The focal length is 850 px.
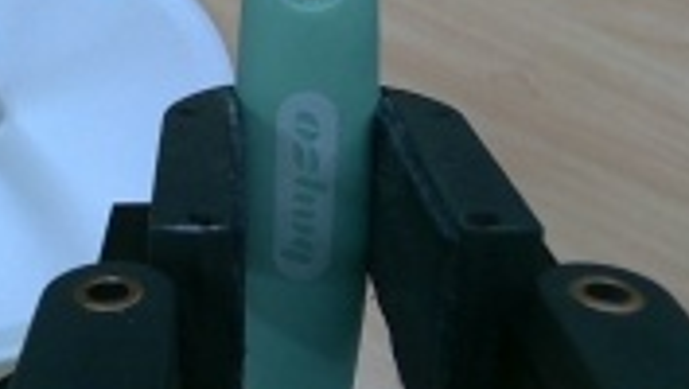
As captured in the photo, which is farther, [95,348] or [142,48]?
[142,48]

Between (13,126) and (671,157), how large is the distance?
0.267m

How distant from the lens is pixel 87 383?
0.195ft

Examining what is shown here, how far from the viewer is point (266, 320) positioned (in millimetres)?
118

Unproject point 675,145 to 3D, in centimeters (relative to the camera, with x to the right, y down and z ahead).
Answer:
(13.3, -2.1, 36.5)

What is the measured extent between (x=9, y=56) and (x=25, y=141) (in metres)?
0.045

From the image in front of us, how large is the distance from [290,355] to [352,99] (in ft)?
0.138

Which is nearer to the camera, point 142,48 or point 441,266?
point 441,266

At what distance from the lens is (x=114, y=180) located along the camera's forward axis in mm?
322

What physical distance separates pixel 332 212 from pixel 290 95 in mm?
17

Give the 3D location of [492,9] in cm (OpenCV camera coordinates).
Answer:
(6.6, -8.5, 39.1)

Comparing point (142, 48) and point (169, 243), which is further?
point (142, 48)

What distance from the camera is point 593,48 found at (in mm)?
386

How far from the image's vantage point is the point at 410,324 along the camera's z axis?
9.0 cm

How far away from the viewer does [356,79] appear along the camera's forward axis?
0.097 metres

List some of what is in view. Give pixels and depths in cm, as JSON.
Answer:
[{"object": "mint-green spatula", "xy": [305, 223], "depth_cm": 10.7}]

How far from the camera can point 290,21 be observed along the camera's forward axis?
0.093m

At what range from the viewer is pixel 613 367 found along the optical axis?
0.215 ft
